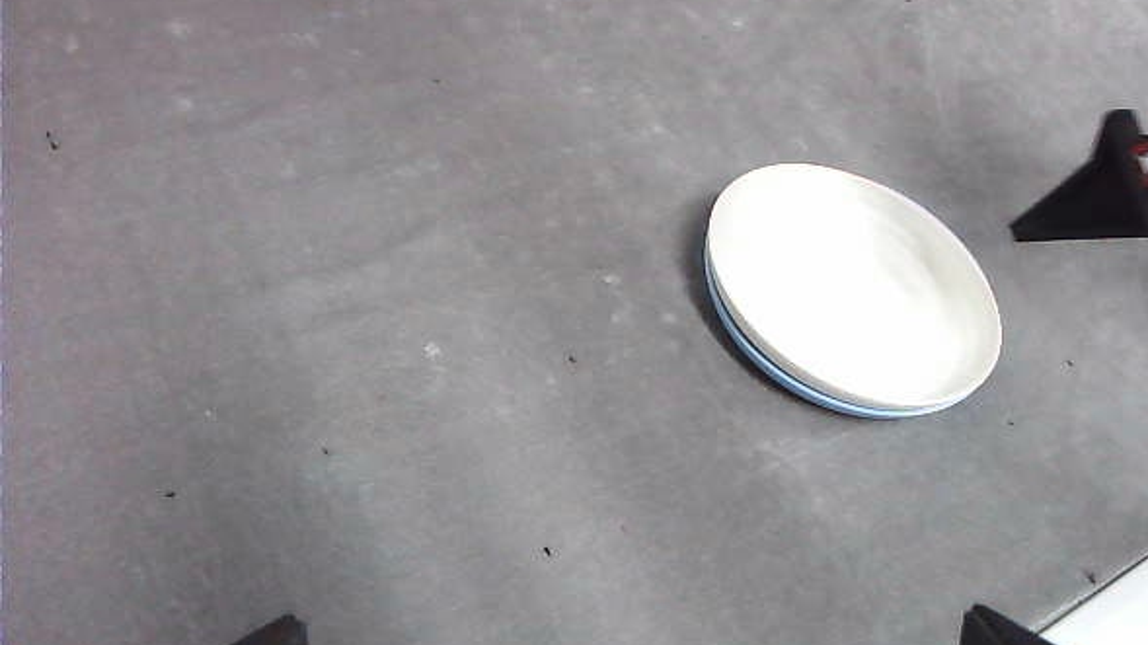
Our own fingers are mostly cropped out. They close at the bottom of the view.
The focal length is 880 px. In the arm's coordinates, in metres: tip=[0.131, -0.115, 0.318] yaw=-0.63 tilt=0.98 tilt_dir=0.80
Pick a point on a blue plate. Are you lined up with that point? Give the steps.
Blue plate: at (819, 400)
Going straight down, the gripper lands: below the picture
Offset right in the picture ≈ 0.166 m
Offset up in the picture ≈ 0.262 m
Picture right, in the arm's axes = (cos(yaw), sin(yaw)) = (cos(-0.63), sin(-0.63)) = (0.808, -0.589)
Picture up, in the arm's axes = (-sin(yaw), cos(yaw)) = (0.589, 0.808)
Move = offset right · picture right + offset up · picture up = 0.166 · (0.808, -0.589) + 0.262 · (0.589, 0.808) = (0.288, 0.114) m
Target = tip + move = (0.131, -0.115) + (0.288, 0.114) = (0.419, -0.001) m
Distance to move = √(0.288² + 0.114²) = 0.310 m
Lined up (within 0.02 m)? 0.310 ≥ 0.02, so no
